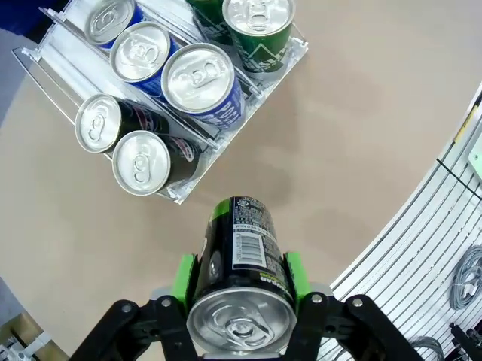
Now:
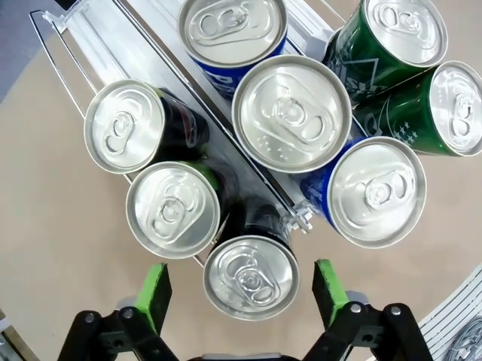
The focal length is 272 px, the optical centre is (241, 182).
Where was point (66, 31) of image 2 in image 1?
[42, 60]
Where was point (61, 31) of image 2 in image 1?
[38, 60]
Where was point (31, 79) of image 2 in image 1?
[22, 100]
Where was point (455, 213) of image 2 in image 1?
[374, 119]
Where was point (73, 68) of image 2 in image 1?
[50, 84]
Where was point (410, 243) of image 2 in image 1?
[332, 153]
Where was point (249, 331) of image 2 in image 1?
hidden
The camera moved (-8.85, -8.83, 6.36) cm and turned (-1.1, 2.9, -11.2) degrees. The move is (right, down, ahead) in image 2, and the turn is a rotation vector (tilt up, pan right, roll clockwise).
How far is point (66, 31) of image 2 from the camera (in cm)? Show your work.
Match in image 1: (42, 60)
Lens distortion: too large to triangulate
Depth ≈ 25.2 cm
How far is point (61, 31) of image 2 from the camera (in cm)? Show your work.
Match in image 1: (38, 60)
Lens distortion: too large to triangulate
Depth ≈ 25.2 cm
